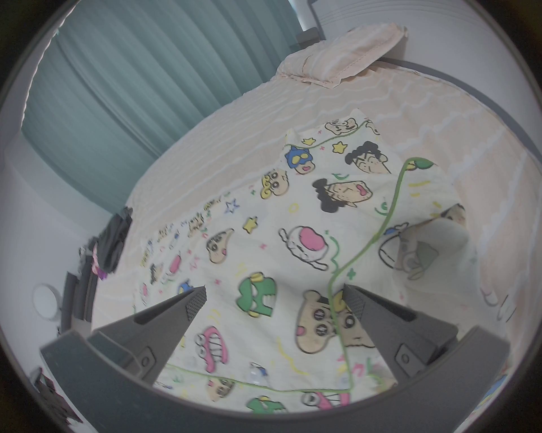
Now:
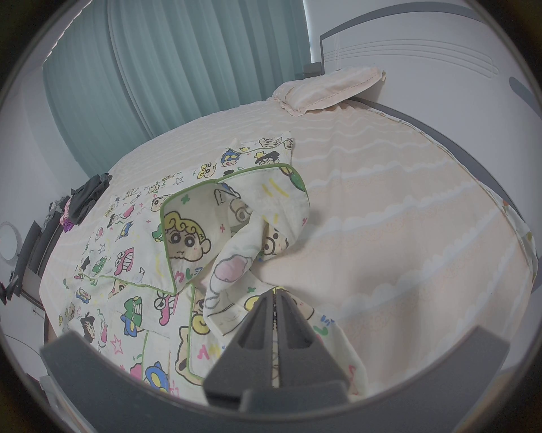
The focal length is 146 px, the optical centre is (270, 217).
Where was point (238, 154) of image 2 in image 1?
[306, 151]
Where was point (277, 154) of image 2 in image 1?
[374, 145]
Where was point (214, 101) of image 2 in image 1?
[213, 99]
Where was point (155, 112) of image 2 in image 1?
[154, 129]
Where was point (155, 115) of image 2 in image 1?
[156, 132]
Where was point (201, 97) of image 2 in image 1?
[197, 98]
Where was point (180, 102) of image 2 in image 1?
[177, 110]
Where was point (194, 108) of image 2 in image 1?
[194, 111]
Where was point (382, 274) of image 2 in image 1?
out of view
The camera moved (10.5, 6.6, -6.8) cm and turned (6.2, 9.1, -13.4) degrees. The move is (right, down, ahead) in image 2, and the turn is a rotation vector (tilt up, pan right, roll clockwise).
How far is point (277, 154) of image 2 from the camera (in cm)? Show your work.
In image 1: (374, 145)
Lens distortion: too large to triangulate
Depth ≈ 23.8 cm
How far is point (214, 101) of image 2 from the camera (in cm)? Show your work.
In image 1: (213, 99)
Lens distortion: too large to triangulate
Depth ≈ 108.6 cm
